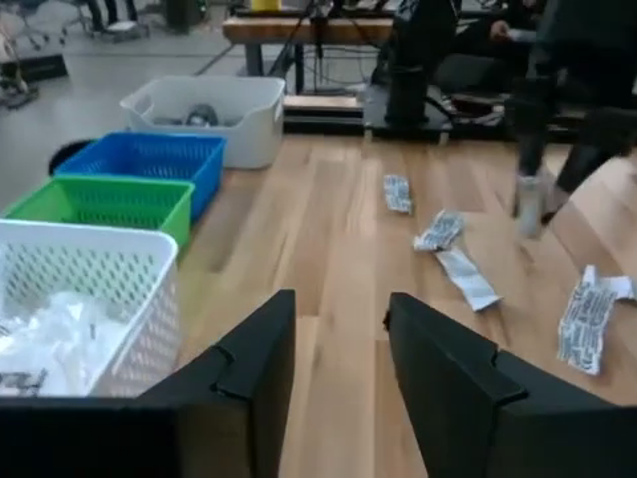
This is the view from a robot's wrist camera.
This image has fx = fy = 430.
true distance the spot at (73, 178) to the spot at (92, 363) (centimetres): 24.5
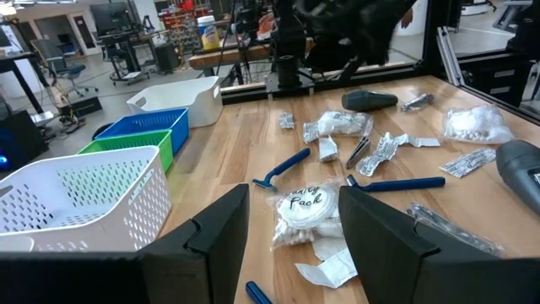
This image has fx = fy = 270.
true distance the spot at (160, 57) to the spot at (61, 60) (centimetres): 128.6
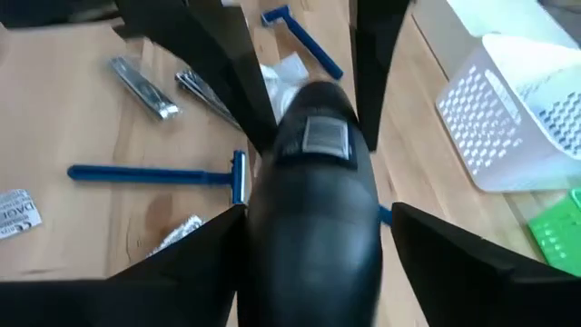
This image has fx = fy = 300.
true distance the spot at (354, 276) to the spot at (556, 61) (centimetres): 42.8
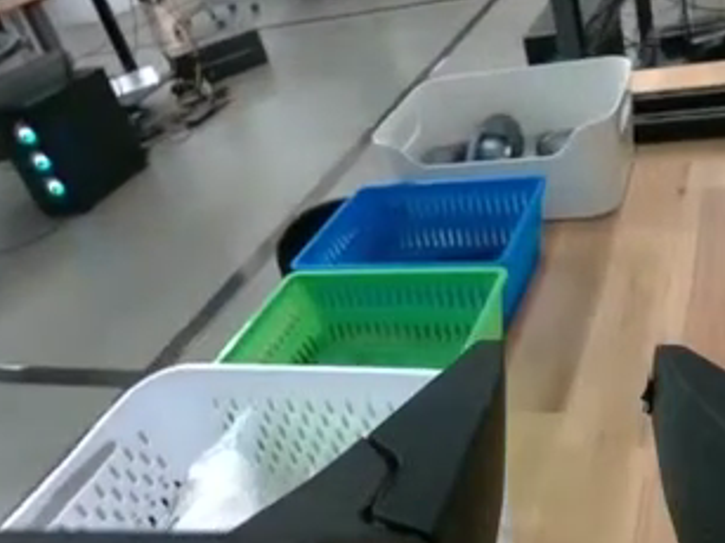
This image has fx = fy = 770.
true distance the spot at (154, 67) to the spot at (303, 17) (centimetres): 154.8
